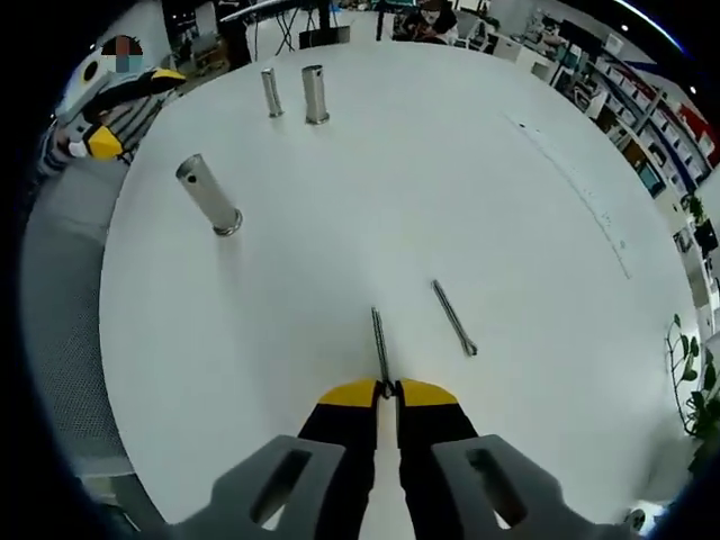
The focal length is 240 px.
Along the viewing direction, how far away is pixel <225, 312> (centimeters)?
13.2 centimeters
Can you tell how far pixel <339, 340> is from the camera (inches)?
5.2 inches
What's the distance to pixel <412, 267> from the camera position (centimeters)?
15.2 centimeters
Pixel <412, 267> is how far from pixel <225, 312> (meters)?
0.126 meters
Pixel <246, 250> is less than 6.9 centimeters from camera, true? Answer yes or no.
No
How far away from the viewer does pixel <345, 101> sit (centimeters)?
23.1 centimeters
